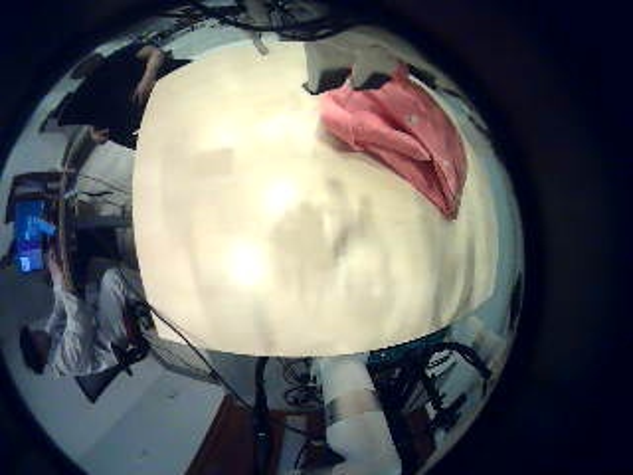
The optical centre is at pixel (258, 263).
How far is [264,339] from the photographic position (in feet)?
0.81

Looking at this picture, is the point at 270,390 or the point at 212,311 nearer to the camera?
the point at 212,311

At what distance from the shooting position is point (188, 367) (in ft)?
4.51

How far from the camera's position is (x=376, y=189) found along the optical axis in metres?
0.16

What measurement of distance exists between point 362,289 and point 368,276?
23 mm

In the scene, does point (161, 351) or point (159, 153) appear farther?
point (161, 351)

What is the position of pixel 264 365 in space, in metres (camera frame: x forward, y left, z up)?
(0.271, -0.011, -0.213)

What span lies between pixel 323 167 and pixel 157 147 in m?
0.32

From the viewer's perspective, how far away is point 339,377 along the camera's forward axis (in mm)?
197

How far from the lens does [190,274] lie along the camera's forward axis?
0.820ft

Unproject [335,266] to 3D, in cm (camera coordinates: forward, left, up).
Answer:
(19.9, -11.1, -0.4)

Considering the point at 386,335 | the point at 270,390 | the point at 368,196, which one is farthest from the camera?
the point at 270,390

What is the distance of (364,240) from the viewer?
0.601 ft

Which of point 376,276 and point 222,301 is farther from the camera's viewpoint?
point 222,301

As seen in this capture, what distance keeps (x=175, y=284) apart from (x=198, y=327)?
0.326 ft

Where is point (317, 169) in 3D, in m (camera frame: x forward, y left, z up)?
(0.177, -0.083, 0.132)

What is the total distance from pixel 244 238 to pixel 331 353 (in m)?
0.26

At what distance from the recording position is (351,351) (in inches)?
8.66

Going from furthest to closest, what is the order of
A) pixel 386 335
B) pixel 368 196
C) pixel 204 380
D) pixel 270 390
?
pixel 204 380 > pixel 270 390 > pixel 386 335 > pixel 368 196

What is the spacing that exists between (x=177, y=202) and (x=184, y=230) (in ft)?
0.17

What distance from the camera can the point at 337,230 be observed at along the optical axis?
18.9 centimetres

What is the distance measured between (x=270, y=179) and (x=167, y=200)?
0.19m

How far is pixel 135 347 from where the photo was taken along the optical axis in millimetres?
733
